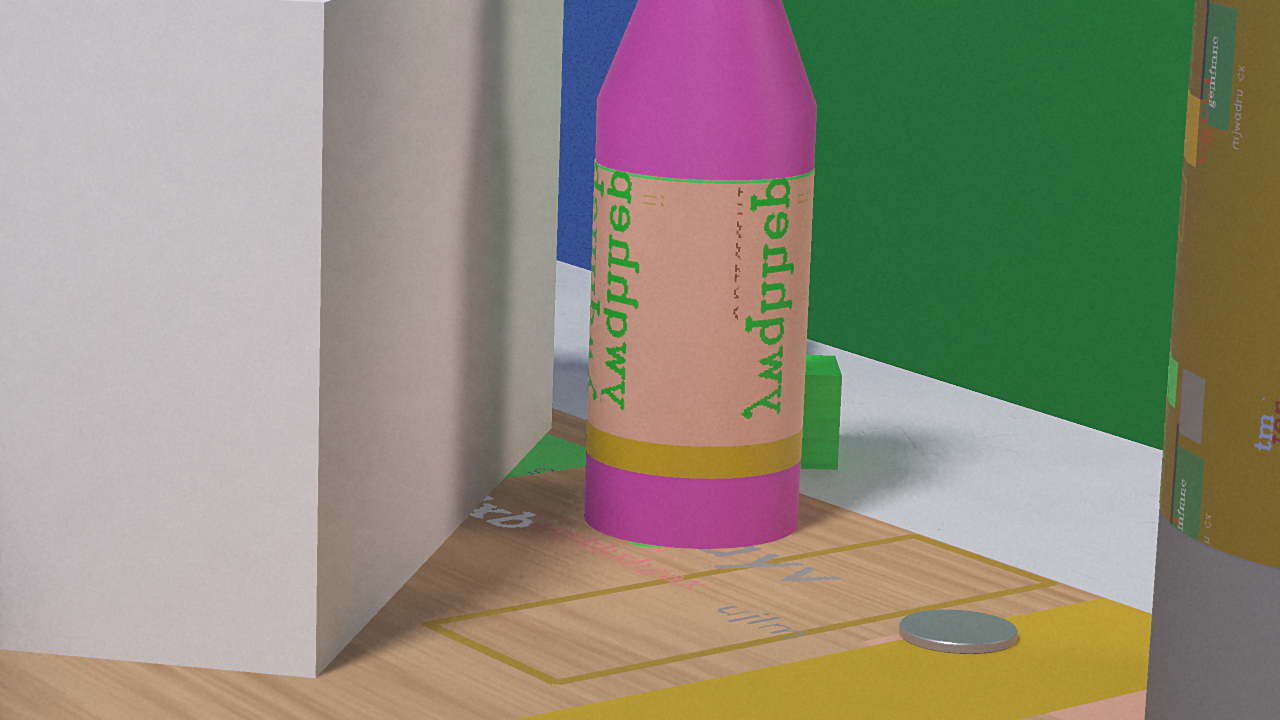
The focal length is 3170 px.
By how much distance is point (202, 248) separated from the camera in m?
0.550

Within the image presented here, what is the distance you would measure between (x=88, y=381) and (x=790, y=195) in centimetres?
16.0

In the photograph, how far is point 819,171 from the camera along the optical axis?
1.228m

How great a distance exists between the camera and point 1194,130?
1.705 ft

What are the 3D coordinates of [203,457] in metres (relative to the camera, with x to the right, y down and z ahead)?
(-0.077, 0.017, 0.558)

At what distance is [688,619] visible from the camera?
605mm

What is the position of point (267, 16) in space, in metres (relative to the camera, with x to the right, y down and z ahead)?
(-0.063, -0.059, 0.539)

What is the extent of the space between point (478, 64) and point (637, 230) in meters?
0.048

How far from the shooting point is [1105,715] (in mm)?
557

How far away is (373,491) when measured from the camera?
0.593m

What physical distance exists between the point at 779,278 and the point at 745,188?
2.1 centimetres

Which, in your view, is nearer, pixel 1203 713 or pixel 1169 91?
pixel 1203 713

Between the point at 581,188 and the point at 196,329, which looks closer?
the point at 196,329

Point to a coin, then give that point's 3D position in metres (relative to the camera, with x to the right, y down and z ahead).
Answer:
(958,631), at (0.060, 0.051, 0.596)

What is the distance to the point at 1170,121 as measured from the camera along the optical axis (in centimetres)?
106.3

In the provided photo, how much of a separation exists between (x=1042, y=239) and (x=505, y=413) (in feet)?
1.501

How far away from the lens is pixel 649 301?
64.6 cm

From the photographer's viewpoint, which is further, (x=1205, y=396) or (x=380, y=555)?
(x=380, y=555)
